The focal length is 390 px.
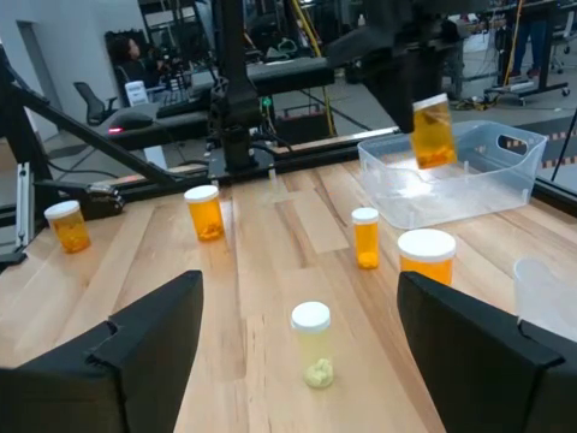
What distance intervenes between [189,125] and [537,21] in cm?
417.1

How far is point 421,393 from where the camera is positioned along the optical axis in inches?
10.86

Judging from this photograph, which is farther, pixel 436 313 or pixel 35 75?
pixel 35 75

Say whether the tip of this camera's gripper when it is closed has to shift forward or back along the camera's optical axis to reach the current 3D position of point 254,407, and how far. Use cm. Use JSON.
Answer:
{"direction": "forward", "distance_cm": 17.5}

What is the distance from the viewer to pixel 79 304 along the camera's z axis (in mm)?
437

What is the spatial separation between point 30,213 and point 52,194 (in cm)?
5.0

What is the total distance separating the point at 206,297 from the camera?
0.42 meters

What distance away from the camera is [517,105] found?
13.054 feet

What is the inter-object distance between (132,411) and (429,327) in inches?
2.55

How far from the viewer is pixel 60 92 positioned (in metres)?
4.70

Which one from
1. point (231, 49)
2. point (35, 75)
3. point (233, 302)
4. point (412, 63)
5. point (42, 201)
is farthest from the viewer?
point (35, 75)

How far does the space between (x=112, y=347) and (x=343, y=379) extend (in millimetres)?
265

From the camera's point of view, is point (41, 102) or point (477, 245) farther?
point (41, 102)

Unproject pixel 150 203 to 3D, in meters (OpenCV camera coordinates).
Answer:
(-0.254, -0.023, 0.711)

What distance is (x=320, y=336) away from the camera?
0.904 ft

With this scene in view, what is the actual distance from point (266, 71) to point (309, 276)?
3.036ft

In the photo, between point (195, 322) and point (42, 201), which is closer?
point (195, 322)

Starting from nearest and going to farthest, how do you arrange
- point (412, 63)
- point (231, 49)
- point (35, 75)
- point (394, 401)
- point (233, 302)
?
point (394, 401), point (412, 63), point (233, 302), point (231, 49), point (35, 75)

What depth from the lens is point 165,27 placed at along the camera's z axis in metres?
3.98

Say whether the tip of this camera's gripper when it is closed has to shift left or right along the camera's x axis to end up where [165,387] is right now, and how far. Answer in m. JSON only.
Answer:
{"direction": "left", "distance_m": 0.030}

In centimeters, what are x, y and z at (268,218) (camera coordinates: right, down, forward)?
(-3.0, 0.3, 58.0)

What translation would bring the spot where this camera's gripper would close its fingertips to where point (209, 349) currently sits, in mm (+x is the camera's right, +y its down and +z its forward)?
(-76, 99, 236)

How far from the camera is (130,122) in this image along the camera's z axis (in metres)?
1.15

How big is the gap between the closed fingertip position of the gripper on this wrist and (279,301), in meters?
0.29

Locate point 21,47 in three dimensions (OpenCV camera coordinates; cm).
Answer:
(-302.0, -190.6, 425.7)

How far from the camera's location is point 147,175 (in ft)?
2.40

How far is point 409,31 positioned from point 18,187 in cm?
66.2
